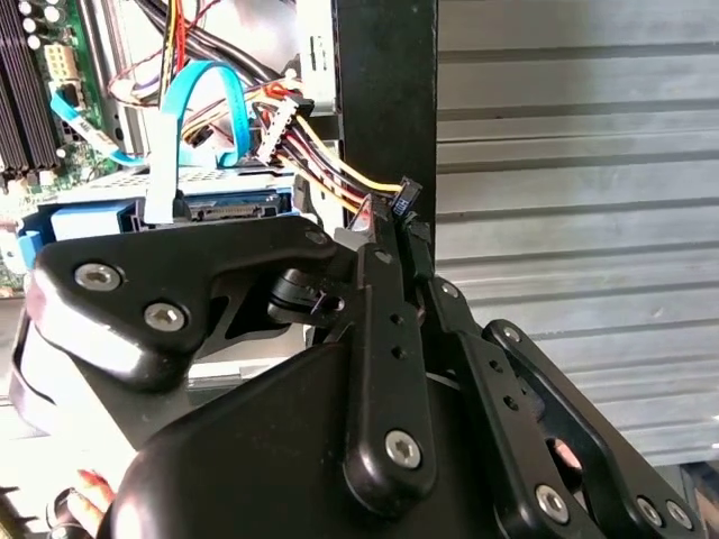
How far off is the point at <147, 366> from the point at <460, 474>? [cm]
About 5.4 centimeters, straight-line.
what depth is the point at <671, 283> at
[cm]
40.1 centimeters from the camera.
Could you estimate how far the point at <589, 414> is from the camera? [cm]
Roughly 9.7 centimeters from the viewpoint.
Which is closer: the point at <147, 366>, the point at <54, 185>?
That's the point at <147, 366>.
